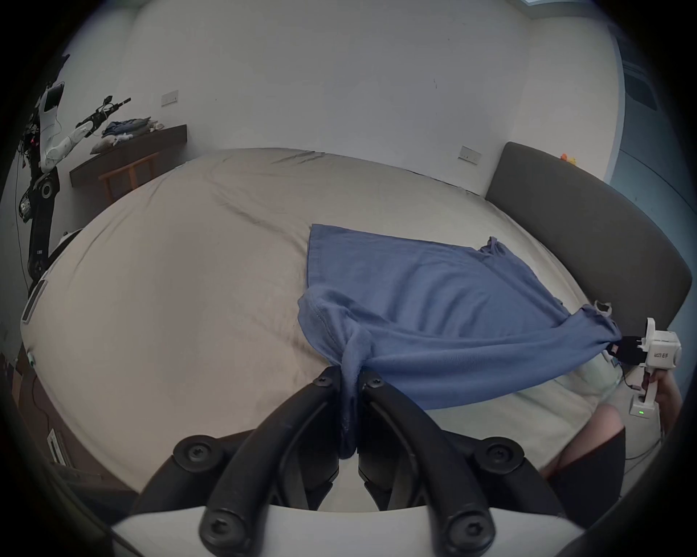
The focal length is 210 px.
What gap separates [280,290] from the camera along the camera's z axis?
0.284 meters

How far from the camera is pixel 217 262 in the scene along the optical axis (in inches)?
11.85

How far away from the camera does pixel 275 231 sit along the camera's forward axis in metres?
0.390

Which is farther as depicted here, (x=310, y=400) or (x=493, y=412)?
(x=493, y=412)

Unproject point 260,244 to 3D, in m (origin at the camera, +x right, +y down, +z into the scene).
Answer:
(-0.162, -0.064, 0.352)

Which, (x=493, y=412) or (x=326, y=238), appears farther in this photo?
(x=326, y=238)

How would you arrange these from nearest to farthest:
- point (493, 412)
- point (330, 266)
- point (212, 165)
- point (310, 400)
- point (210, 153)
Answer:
point (310, 400) < point (493, 412) < point (330, 266) < point (212, 165) < point (210, 153)

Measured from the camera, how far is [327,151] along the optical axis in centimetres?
114.0

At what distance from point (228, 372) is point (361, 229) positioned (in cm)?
37.9

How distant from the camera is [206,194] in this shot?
49.2cm

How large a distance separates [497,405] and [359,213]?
0.501 m

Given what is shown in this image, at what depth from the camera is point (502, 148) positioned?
1031mm

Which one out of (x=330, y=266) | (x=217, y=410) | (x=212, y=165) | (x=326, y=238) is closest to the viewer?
(x=217, y=410)

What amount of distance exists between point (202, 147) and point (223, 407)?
1.633 metres

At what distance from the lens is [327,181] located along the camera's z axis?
68.9 centimetres

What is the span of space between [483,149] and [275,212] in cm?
148.9

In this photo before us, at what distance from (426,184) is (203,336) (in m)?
1.146

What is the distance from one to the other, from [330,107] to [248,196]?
3.034ft

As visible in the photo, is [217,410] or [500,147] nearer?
[217,410]

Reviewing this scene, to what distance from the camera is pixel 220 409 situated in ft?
0.504

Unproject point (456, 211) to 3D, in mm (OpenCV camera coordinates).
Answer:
(439, -280, 743)

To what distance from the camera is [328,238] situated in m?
0.385

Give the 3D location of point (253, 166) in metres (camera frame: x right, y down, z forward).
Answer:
(-0.411, -0.484, 0.742)
